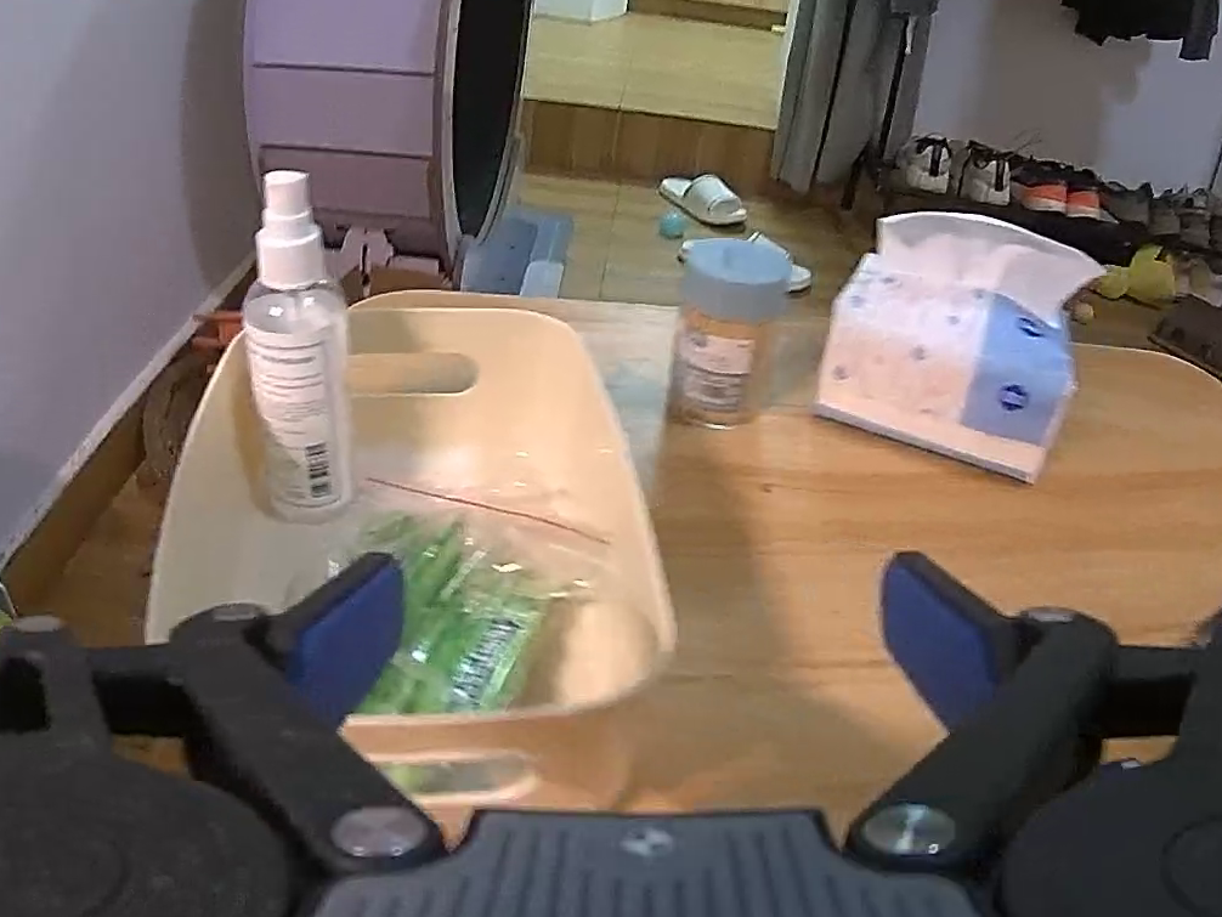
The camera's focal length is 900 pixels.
Grasp planning: width of the pale blue lid? Report lengths in m. No need to be exact. Answer in a sentence.
It's about 0.05 m across.
Along the viewing direction, how far away is the pale blue lid? Report lengths in m. No need to be exact. Tell me briefly.
0.39 m or so.
Of the white spray bottle and the blue-and-white tissue pack, which has the smaller depth? Tell me briefly.
Going with the white spray bottle.
